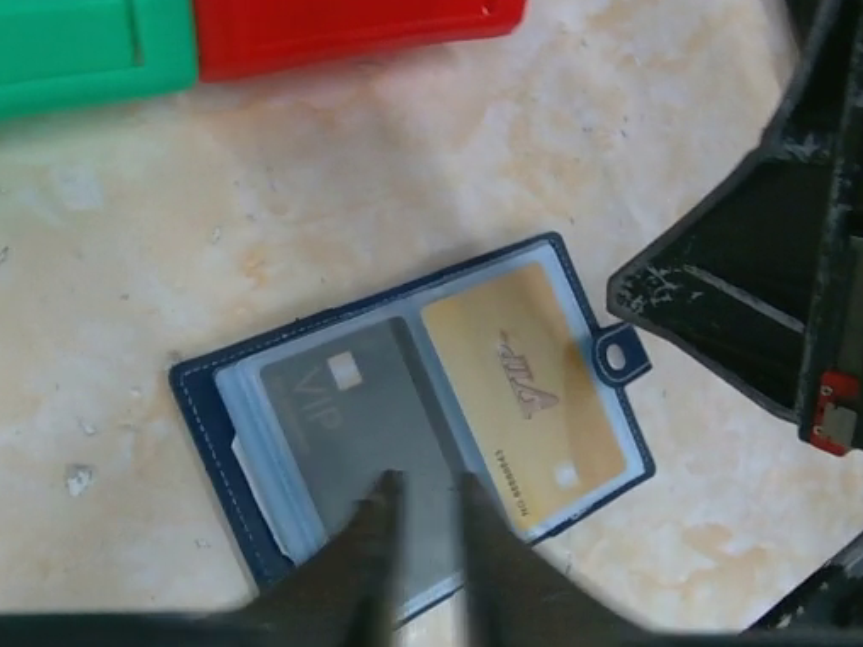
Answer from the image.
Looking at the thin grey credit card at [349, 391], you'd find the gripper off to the right in this shot.
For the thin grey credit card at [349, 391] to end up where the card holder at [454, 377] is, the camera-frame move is 34 mm right, 5 mm up and 18 mm forward.
